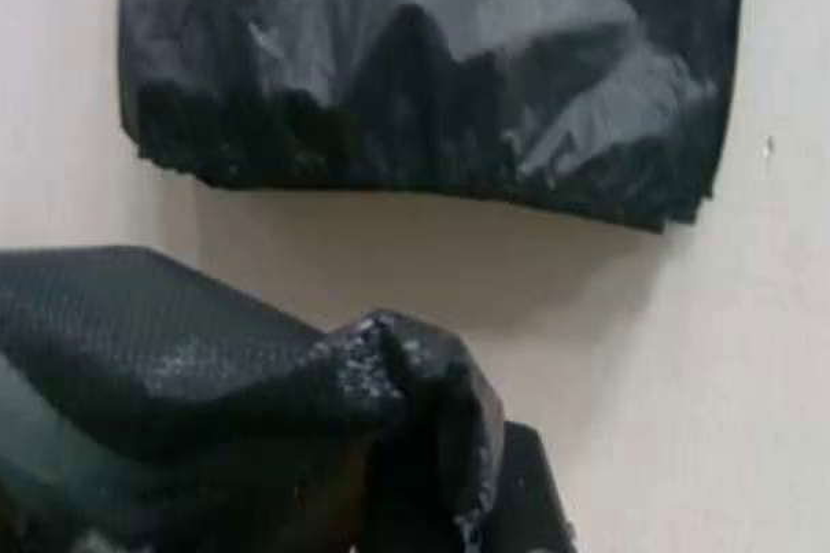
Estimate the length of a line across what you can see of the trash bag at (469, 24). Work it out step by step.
Physical span ≈ 30.3 cm
Edge pixels: (121, 1), (736, 42)
Span in pixels = √((736 − 121)² + (42 − 1)²) = 616 px
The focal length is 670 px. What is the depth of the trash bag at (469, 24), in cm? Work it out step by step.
Distance = focal length × physical span ÷ span in pixels = 670 × 30.3 ÷ 616 = 33.0 cm
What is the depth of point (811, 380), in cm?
36.2
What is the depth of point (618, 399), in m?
0.393
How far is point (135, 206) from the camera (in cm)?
43.9
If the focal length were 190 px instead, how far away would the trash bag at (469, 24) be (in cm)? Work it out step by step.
Distance = focal length × physical span ÷ span in pixels = 190 × 30.3 ÷ 616 = 9.3 cm
